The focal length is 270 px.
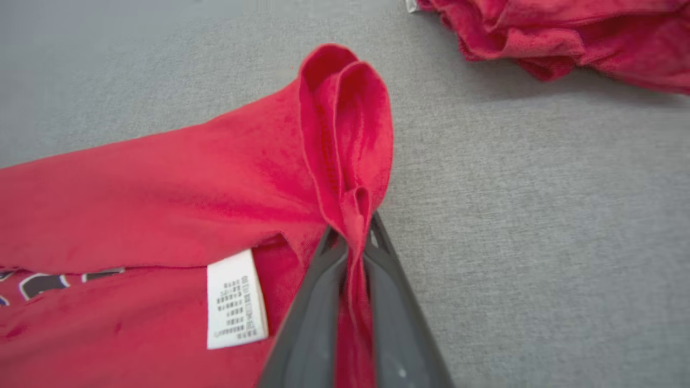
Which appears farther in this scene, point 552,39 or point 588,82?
point 588,82

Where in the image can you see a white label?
[236, 298]

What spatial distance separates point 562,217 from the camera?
13.1cm

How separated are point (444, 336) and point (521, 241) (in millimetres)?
59

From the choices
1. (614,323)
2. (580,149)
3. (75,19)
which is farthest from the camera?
(75,19)

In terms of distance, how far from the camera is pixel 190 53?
0.233 m

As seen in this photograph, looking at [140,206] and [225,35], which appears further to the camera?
[225,35]

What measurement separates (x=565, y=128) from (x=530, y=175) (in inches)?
1.65

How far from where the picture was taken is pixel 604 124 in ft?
0.495

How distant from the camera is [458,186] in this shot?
145mm

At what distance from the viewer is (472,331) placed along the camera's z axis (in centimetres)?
11.6

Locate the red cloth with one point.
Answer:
[345,162]

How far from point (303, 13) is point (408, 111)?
15.5 centimetres

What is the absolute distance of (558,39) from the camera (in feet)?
0.414

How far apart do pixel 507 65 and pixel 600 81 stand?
0.058 m

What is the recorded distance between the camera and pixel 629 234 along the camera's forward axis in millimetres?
124

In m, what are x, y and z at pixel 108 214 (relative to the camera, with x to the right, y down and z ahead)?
(-0.135, 0.013, 0.147)

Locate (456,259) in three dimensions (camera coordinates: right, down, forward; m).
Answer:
(0.055, 0.033, 0.129)

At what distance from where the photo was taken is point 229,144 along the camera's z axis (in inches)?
5.92
